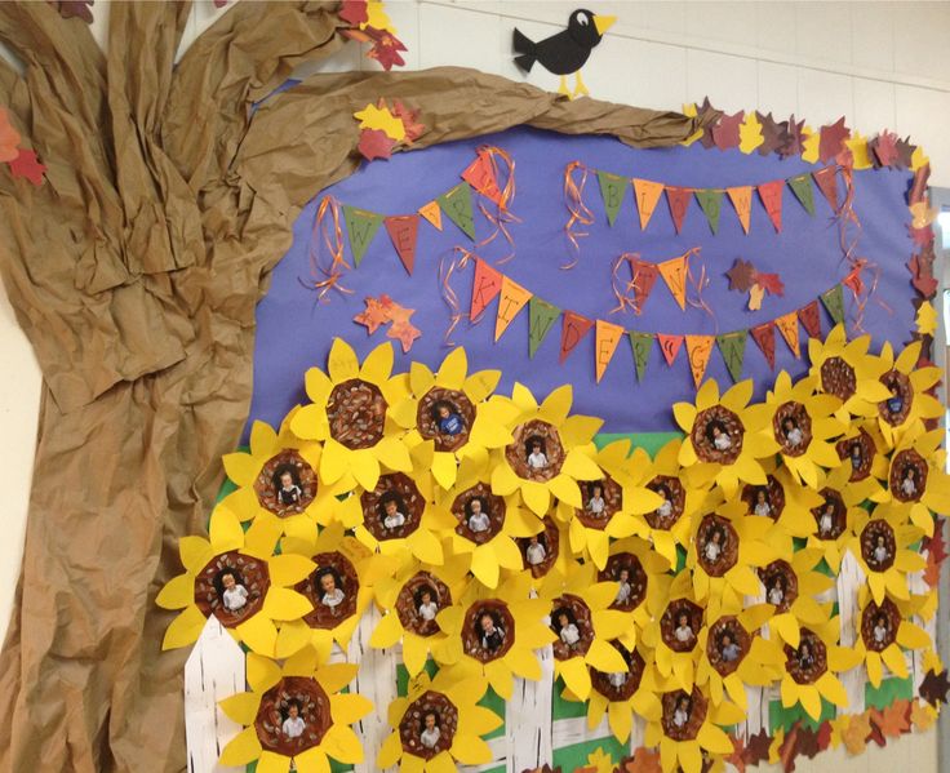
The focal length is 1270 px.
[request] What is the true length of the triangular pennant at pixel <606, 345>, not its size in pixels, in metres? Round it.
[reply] Around 0.1m
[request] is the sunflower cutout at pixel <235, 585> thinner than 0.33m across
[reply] Yes
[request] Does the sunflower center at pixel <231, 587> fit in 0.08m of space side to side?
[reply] No
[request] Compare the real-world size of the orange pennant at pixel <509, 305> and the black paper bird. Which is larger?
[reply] The black paper bird
